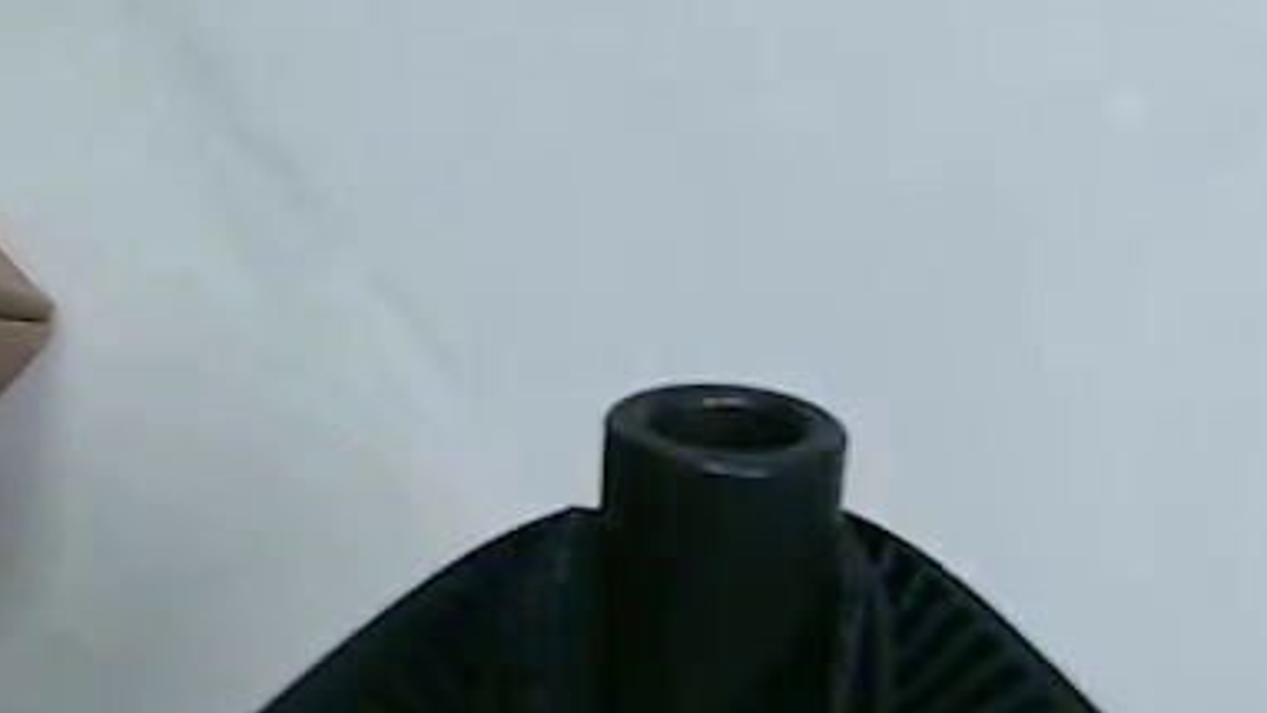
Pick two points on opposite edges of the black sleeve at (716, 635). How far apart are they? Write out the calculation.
True size ~ 2.1 cm
Endpoints: (595, 622), (835, 649)
Size in pixels = sqrt((835 - 595)**2 + (649 - 622)**2) = 242 px
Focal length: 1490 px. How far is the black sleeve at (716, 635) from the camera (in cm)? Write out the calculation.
Depth = focal length * true size / size in pixels = 1490 * 2.1 / 242 = 12.9 cm
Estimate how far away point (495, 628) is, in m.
0.116
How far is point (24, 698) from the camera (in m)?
0.304
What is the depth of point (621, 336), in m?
0.302
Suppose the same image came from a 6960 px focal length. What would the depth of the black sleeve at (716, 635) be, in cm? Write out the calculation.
Depth = focal length * true size / size in pixels = 6960 * 2.1 / 242 = 60.4 cm
